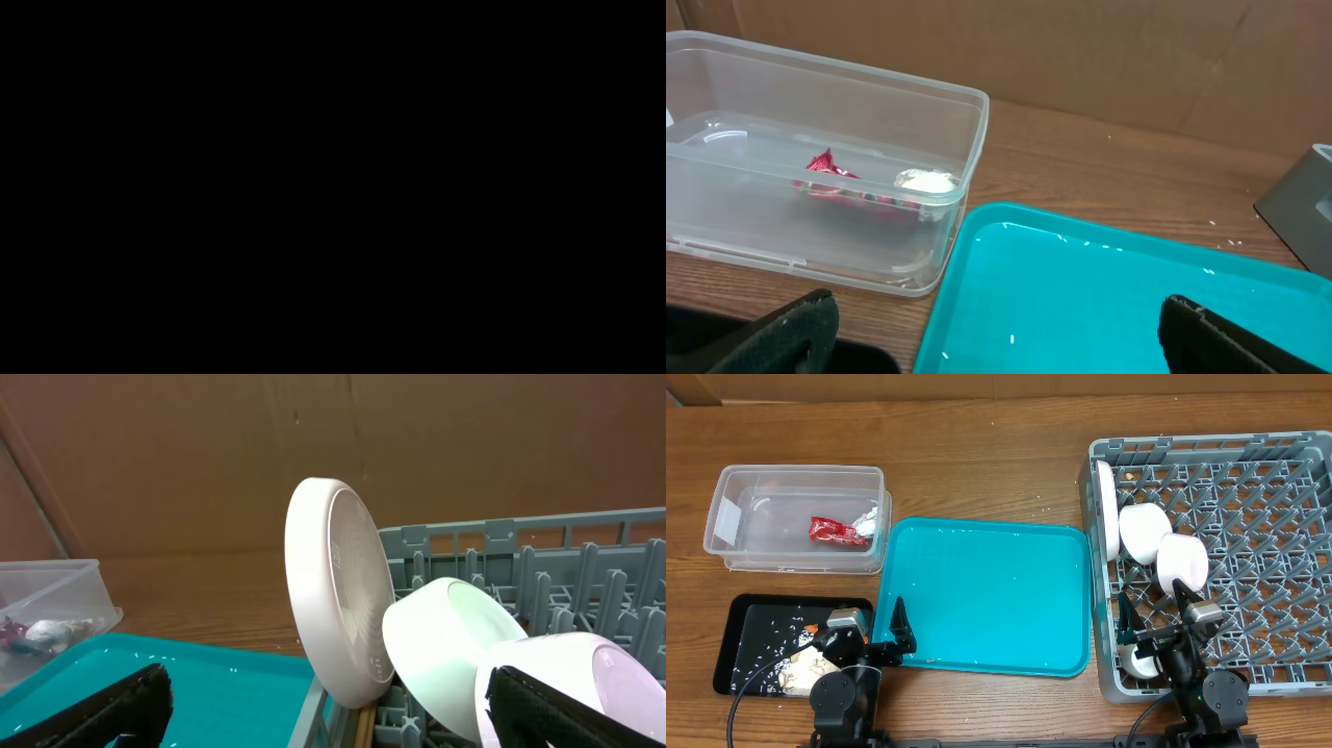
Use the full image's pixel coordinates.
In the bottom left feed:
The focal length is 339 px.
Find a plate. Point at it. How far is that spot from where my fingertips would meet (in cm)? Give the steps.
Where the fingertips would meet: pixel (329, 683), depth ≈ 9.5 cm
Plate: pixel (333, 591), depth ≈ 19.6 cm
Ahead = object depth - fingertip depth = 19.6 - 9.5 = 10.1 cm
Right of the fingertips ≈ 0.2 cm
Down from the fingertips ≈ -1.6 cm
Total distance = √(ahead² + right² + down²) = √(10.1² + 0.2² + (-1.6)²) = 10.2 cm
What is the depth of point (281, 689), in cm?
34.2
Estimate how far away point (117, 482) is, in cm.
75.6
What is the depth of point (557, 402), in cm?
47.4
